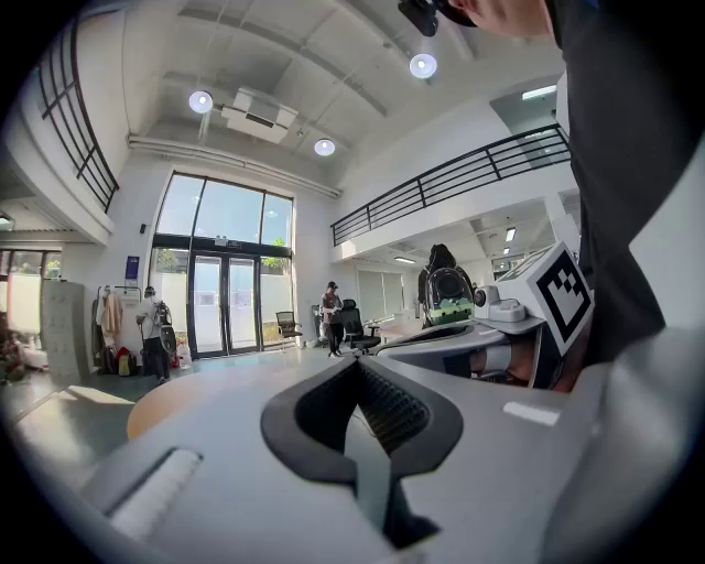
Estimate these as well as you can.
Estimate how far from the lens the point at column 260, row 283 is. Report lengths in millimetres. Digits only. 3896
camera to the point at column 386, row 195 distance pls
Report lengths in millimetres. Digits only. 3899
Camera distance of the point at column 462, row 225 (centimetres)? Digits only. 302.6
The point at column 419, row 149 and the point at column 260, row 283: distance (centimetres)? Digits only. 512.8
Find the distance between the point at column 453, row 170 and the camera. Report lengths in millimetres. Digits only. 2748
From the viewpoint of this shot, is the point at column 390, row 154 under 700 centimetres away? yep
